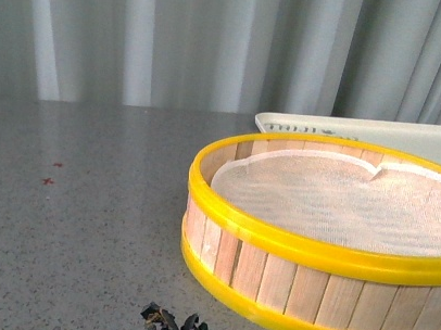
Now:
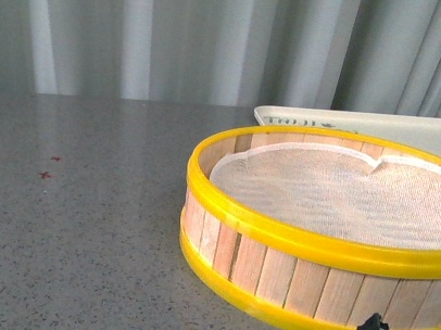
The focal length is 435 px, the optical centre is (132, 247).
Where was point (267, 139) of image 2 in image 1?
[268, 146]
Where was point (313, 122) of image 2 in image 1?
[313, 129]
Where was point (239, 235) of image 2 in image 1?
[240, 241]
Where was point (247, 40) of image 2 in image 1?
[248, 48]
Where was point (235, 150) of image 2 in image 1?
[236, 157]
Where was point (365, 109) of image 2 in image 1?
[366, 115]
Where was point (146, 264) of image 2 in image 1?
[147, 270]
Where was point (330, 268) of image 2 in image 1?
[330, 275]
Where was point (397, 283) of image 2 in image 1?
[396, 290]
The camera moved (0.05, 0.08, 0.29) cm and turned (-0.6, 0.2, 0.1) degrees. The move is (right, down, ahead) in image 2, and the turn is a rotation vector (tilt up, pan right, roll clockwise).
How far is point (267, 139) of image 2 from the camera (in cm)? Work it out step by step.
Same point in image 1: (268, 146)
Lens distortion: small
Corrected for the turn = (268, 146) rotated by (0.6, -0.2, -0.1) degrees = (266, 141)
Disparity in y = 141 - 139 = 2 px, too small to triangulate
Depth by eye ~ 39.9 cm
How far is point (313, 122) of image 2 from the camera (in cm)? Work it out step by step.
Same point in image 1: (313, 129)
Lens distortion: small
Corrected for the turn = (313, 129) rotated by (0.6, -0.2, -0.1) degrees = (312, 124)
Disparity in y = 124 - 122 = 2 px, too small to triangulate
Depth by eye ~ 66.5 cm
